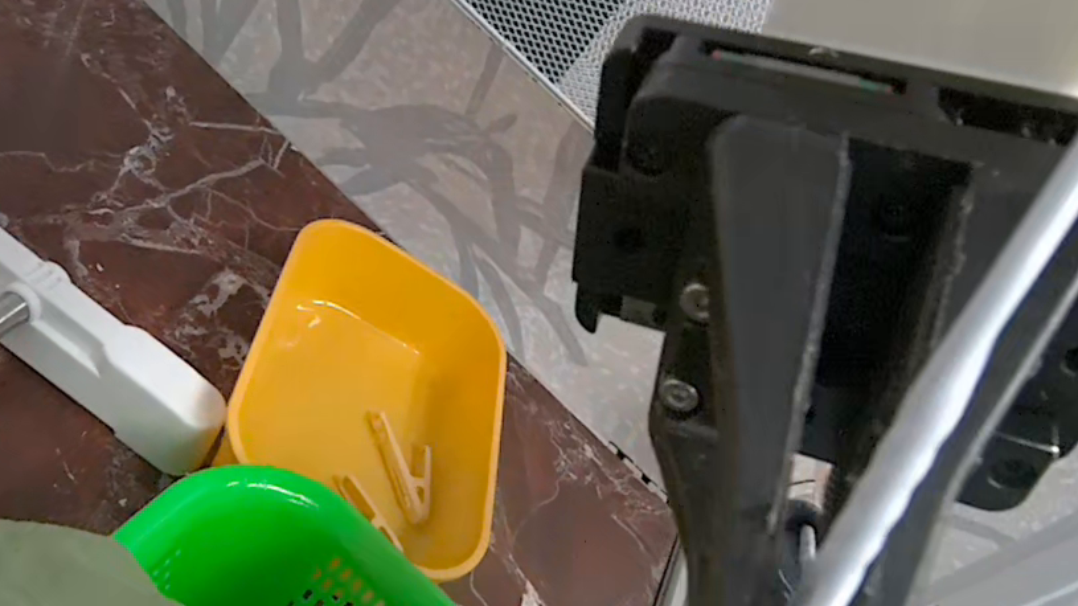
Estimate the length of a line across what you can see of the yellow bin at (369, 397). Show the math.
True size: about 18.0 cm
Edges: (259, 329), (498, 457)
Size in pixels = sqrt((498 - 259)^2 + (457 - 329)^2) = 271 px
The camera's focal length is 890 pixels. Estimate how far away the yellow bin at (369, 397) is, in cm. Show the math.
Distance from the camera = focal length * true size / size in pixels = 890 * 18.0 / 271 = 59.1 cm
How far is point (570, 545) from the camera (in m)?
0.655
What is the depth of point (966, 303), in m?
0.119
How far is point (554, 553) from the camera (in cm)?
64.0
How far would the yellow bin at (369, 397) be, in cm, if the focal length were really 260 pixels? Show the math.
Distance from the camera = focal length * true size / size in pixels = 260 * 18.0 / 271 = 17.3 cm
